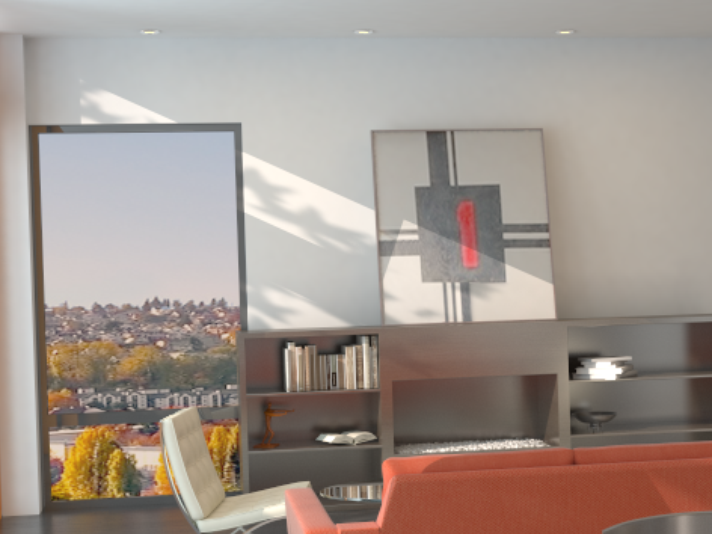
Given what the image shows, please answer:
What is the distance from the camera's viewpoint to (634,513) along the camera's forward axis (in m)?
4.49

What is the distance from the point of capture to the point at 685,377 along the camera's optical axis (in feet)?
29.0

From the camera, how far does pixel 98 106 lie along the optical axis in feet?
29.8

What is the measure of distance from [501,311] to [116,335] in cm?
261

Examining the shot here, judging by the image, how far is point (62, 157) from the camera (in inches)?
359

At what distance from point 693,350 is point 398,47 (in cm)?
297

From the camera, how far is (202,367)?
9.20 metres

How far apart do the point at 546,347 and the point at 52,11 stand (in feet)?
12.3

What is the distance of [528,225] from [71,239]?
3.10 metres

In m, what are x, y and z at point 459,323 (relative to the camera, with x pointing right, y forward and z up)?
(0.69, 8.95, -0.38)

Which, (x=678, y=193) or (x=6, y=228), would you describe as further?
(x=678, y=193)

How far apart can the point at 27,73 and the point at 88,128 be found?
0.53 meters

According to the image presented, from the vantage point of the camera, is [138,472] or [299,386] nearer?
[299,386]

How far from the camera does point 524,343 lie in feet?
28.5

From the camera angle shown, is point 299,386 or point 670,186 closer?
point 299,386

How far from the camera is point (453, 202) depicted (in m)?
9.12

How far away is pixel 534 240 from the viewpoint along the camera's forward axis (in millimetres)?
9135

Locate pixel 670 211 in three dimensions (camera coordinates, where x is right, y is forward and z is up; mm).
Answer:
(2260, 9540, 395)

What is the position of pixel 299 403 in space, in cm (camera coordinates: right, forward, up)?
(-38, 904, -92)

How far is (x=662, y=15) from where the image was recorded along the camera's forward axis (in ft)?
28.7

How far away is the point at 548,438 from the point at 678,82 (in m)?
2.80
